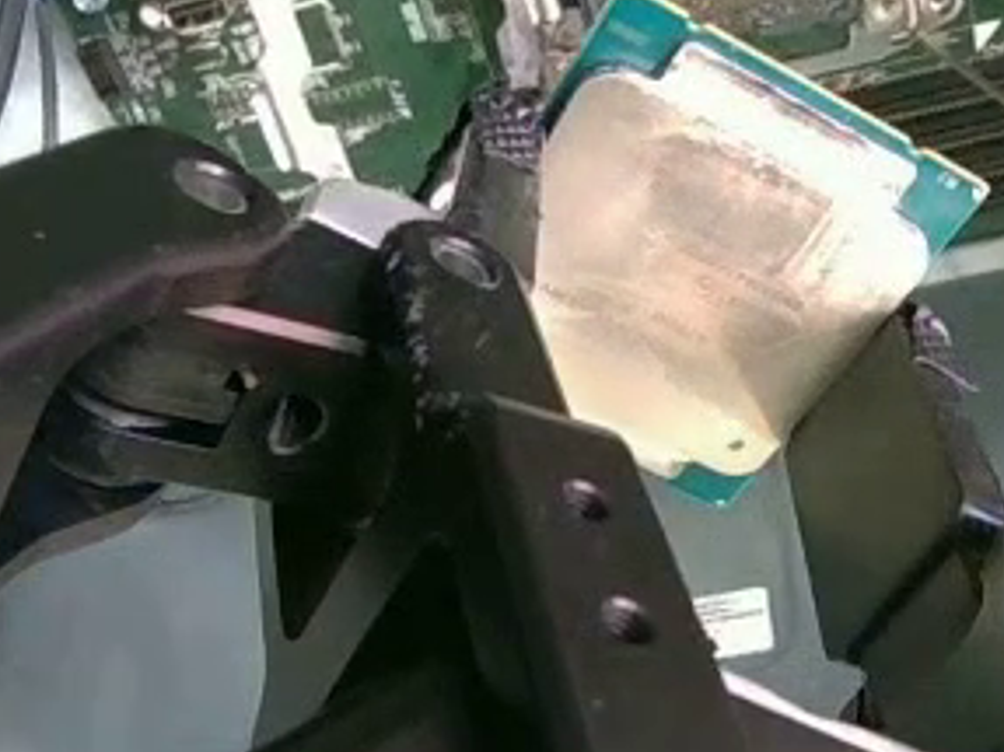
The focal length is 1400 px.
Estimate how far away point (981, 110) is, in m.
0.316
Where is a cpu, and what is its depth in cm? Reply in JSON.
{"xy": [732, 278], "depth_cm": 13.9}
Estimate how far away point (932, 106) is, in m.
0.316
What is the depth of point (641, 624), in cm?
8.0
